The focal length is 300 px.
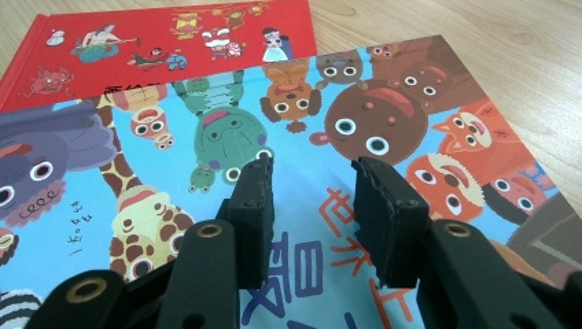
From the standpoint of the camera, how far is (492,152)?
4.83 inches

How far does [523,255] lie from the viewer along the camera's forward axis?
10.2cm

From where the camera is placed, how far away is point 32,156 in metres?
0.125

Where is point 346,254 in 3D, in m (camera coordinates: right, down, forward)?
(0.020, 0.031, 0.104)

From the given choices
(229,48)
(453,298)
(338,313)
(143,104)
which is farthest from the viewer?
(229,48)

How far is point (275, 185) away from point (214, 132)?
0.123 ft

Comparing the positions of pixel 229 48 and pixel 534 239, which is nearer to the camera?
pixel 534 239

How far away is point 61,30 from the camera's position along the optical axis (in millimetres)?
183

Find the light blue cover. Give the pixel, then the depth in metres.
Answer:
[309, 226], 0.108 metres

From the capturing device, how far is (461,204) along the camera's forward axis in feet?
0.367

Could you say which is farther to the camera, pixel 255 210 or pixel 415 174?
pixel 415 174

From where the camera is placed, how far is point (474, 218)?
10.9 centimetres

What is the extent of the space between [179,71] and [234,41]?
0.121 feet

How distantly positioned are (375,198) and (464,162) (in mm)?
66

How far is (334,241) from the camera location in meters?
0.106

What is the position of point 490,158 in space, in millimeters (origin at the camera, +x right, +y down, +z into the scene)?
(82, -2, 121)

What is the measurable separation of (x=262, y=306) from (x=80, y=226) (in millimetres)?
74

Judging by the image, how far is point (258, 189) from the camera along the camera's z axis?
0.074 meters
